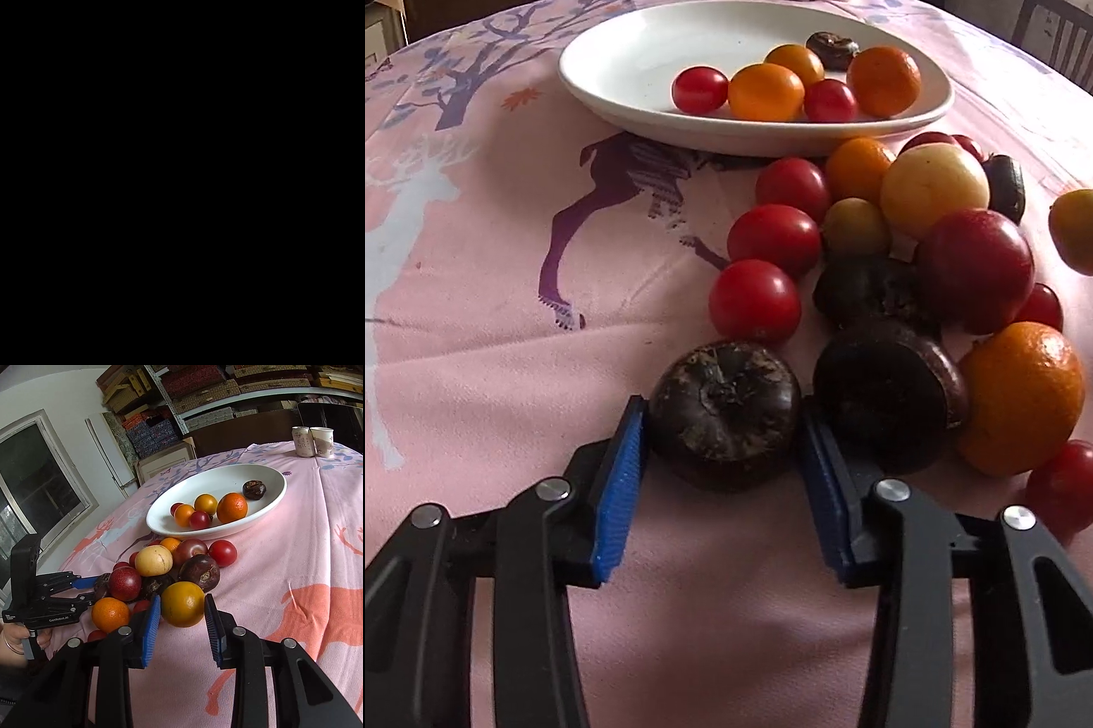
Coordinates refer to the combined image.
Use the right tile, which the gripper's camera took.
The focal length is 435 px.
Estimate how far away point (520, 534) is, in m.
0.062
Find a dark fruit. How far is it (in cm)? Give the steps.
Pixel: (724, 411)
Edge pixels: (648, 405), (797, 424)
Size in pixels = sqrt((797 - 648)^2 + (424 - 405)^2) = 150 px
Physical size ≈ 4.0 cm
Depth = focal length * physical size / size in pixels = 435 * 4.0 / 150 = 11.6 cm
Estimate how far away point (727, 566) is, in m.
0.098
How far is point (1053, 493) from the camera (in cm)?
8.5
